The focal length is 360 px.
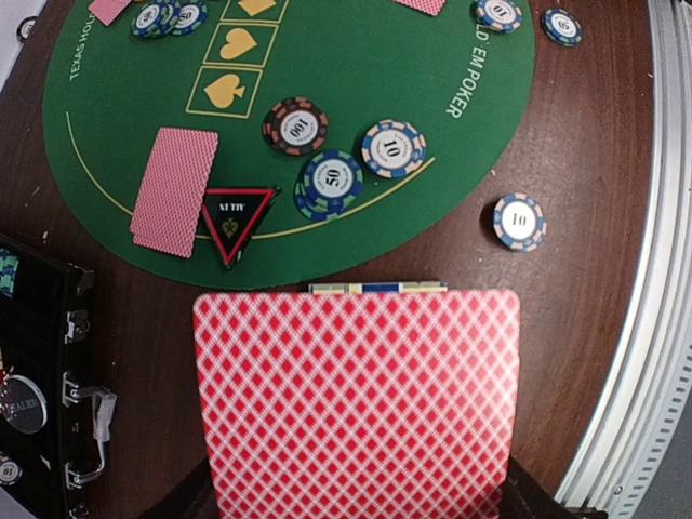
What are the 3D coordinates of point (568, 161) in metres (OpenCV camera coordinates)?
(0.172, -0.088, 0.250)

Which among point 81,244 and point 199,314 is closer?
point 199,314

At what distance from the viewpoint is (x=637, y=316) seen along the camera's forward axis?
0.252m

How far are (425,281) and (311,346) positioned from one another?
183 mm

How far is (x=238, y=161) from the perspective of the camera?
0.824ft

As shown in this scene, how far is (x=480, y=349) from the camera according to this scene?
6.5 cm

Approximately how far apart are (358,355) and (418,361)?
0.011 m

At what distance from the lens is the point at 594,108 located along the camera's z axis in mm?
249

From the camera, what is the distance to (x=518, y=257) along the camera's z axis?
9.97 inches

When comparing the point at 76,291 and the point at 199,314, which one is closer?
the point at 199,314

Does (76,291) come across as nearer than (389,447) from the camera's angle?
No

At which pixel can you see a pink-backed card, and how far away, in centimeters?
(357, 400), 6.4 centimeters

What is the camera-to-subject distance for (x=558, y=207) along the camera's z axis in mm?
252

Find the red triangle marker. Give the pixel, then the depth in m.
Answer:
(238, 222), 0.242 m

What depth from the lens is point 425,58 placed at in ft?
0.811

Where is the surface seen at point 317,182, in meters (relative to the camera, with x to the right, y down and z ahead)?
(-0.026, -0.060, 0.241)

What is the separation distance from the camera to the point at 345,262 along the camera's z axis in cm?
25.2

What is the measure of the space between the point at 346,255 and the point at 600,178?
0.221 m

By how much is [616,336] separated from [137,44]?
500 millimetres
